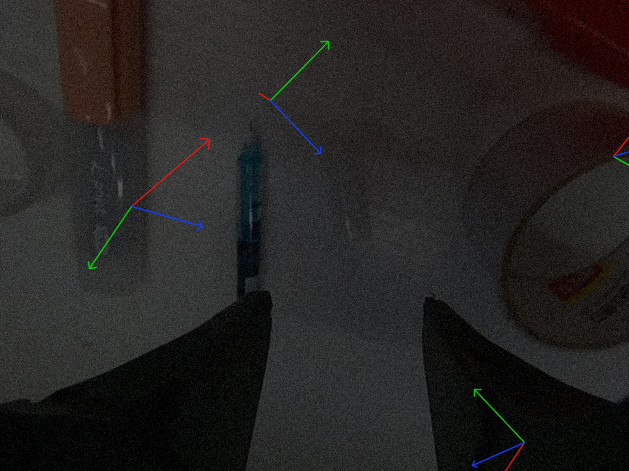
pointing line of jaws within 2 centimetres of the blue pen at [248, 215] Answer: no
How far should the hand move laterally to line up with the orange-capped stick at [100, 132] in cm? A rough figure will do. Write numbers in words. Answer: left eight centimetres
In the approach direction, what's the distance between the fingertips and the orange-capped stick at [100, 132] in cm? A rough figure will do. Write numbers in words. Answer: five centimetres
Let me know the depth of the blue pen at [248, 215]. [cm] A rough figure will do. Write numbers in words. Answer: nineteen centimetres
